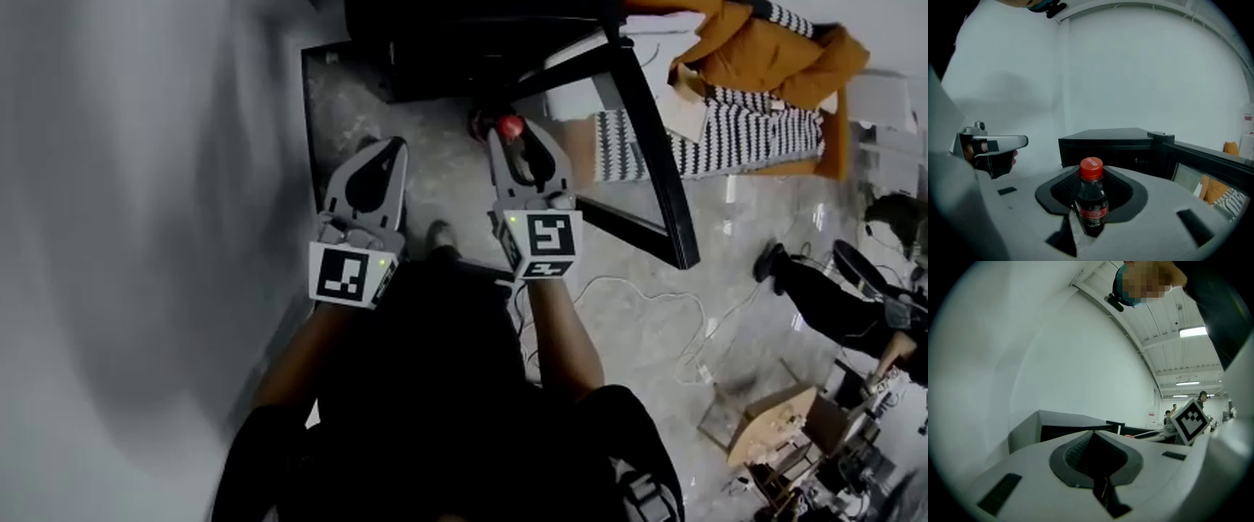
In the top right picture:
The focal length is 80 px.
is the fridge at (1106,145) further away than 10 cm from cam yep
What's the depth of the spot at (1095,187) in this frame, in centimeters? 9.3 cm, roughly.
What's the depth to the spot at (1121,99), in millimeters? 530 mm, roughly.
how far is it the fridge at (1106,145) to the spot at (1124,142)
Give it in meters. ~0.057 m
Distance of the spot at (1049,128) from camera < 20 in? nope
